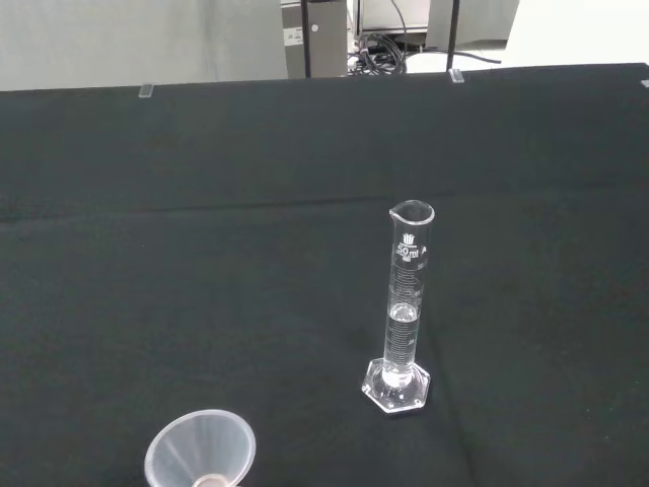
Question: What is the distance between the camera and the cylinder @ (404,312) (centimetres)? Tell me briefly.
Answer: About 48.1 cm from the camera.

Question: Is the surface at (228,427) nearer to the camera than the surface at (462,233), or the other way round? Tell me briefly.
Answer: The surface at (228,427) is nearer the lens.

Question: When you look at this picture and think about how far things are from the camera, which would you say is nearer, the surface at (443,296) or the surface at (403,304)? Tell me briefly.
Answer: The surface at (403,304) is in front.

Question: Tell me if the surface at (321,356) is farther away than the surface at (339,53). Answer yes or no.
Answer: No

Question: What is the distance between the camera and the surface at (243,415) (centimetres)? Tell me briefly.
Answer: Looks like 53.6 cm.

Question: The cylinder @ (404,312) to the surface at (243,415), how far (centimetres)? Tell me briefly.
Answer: That's roughly 17.1 cm.

